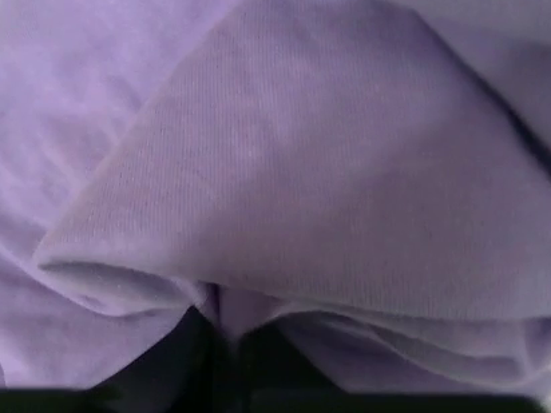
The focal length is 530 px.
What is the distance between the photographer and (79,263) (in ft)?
0.384

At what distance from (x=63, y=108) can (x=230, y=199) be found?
0.206 feet

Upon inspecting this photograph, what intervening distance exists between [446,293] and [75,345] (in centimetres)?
9.4

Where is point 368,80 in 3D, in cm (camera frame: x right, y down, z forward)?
(2.1, -2.8, 11.9)

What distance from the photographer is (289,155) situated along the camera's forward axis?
11.4 centimetres

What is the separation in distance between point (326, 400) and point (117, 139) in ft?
0.379

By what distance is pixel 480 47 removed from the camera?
0.380 ft

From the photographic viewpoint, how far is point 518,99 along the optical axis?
0.379 feet

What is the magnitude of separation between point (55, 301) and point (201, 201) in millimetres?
58

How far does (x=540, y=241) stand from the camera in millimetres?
112

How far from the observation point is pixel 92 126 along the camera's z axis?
0.456 ft

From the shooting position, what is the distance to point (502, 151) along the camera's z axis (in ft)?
0.386

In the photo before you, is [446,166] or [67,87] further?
[67,87]

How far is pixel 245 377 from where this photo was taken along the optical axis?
0.090 metres

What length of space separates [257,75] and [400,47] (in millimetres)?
33

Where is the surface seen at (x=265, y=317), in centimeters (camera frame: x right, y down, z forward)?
(-0.2, 2.5, 11.5)

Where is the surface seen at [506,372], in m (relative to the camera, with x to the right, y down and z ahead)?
(0.055, 0.039, 0.123)

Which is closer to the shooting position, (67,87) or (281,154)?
(281,154)

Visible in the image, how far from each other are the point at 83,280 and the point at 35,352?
1.32 inches

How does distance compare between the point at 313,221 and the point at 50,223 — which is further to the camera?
the point at 50,223

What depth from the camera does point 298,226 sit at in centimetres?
11.0
